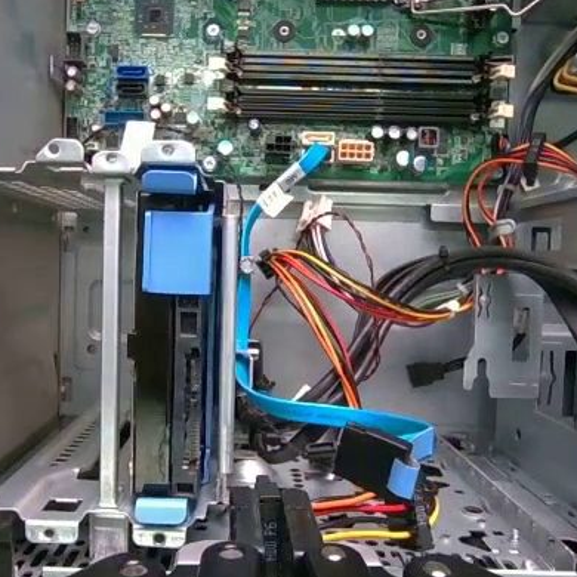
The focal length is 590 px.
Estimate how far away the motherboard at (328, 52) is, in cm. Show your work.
Physical size ≈ 24.5 cm
Endpoints: (67, 51), (509, 54)
Size in the image = √((509 − 67)² + (54 − 51)²) = 442 px
Distance from the camera = focal length × physical size / size in the image = 590 × 24.5 / 442 = 32.7 cm
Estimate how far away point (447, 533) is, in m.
0.228
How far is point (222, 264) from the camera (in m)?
0.199
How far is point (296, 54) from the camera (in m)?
0.320
